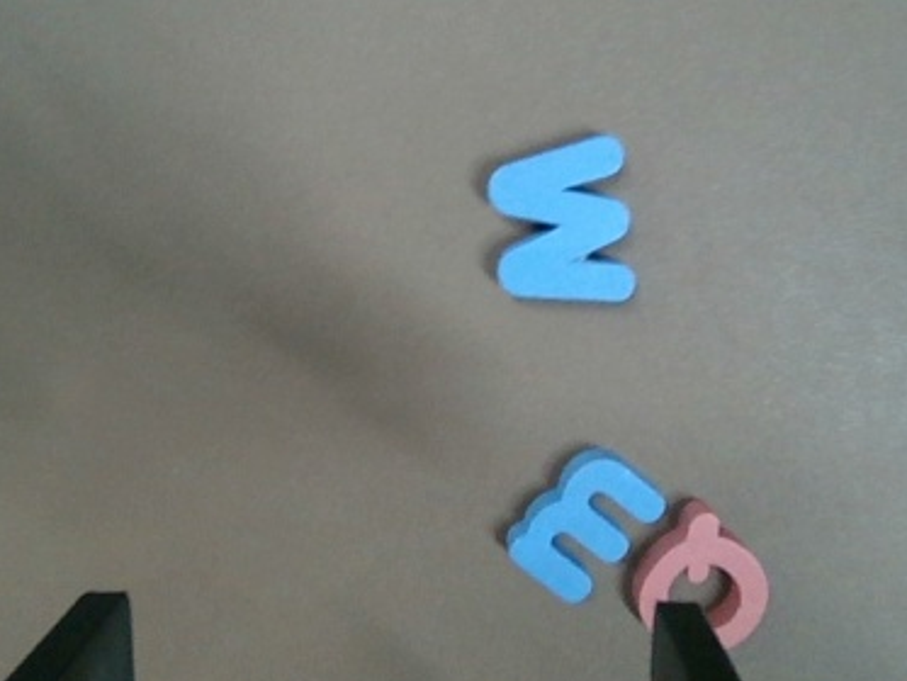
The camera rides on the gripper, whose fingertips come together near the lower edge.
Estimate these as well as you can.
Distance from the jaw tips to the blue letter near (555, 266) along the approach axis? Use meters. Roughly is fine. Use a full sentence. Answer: Counting only the direction the gripper points, the blue letter near (555, 266) is ahead of the jaw tips by 0.06 meters.
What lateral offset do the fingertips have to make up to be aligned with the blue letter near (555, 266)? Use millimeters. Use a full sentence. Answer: With respect to the gripper tips, the lateral displacement of the blue letter near (555, 266) is 34 millimeters right.
